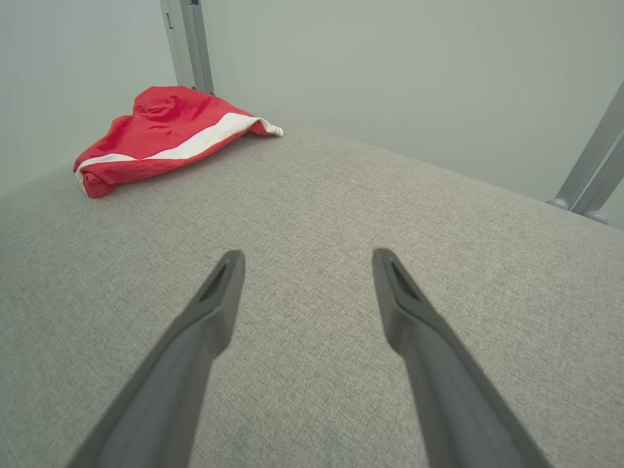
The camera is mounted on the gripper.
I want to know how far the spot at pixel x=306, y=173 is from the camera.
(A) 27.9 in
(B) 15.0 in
(B) 15.0 in
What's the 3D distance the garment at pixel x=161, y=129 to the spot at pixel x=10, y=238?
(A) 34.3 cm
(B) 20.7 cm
(B) 20.7 cm
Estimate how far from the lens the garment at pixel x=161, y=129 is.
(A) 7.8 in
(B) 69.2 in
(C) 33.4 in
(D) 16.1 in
(D) 16.1 in
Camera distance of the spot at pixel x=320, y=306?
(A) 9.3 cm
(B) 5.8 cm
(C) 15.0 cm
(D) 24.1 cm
(D) 24.1 cm
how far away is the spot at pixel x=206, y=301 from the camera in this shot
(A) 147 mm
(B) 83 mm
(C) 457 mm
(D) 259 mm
(B) 83 mm
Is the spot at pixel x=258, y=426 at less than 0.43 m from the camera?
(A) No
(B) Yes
(B) Yes
